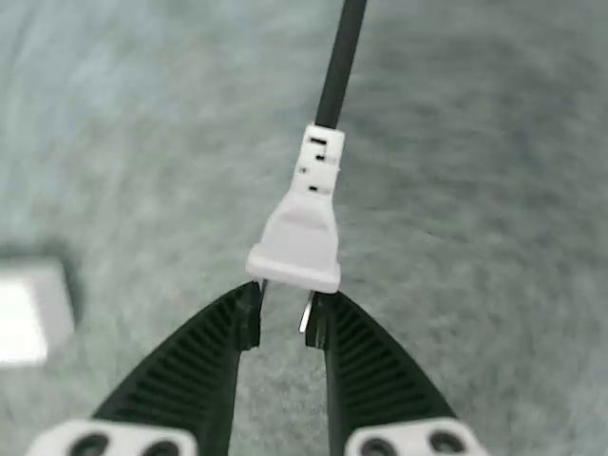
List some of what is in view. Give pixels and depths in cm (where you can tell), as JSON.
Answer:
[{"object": "black cord", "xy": [337, 67]}, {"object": "plug", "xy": [297, 237], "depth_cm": 11.8}]

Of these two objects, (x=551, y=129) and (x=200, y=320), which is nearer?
(x=200, y=320)

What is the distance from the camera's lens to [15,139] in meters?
0.157

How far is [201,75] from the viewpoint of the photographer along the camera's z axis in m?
0.144

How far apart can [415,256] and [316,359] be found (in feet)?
0.196

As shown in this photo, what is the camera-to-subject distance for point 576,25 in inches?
5.21

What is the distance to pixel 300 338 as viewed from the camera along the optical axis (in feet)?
0.575

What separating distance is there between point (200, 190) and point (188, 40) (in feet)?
0.165

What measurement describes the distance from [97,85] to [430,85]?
0.112 meters

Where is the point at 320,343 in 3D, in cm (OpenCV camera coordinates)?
(0.6, 3.3, 12.0)

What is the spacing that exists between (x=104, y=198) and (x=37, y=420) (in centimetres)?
11.8

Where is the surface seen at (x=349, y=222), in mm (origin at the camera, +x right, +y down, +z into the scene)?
(18, -1, 158)

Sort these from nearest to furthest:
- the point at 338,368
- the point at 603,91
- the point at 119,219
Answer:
the point at 338,368, the point at 603,91, the point at 119,219

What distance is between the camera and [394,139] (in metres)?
0.147

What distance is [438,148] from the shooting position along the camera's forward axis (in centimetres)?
14.7

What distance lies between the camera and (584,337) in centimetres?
16.6

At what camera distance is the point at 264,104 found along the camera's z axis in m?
0.146

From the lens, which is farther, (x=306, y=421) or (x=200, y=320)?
(x=306, y=421)
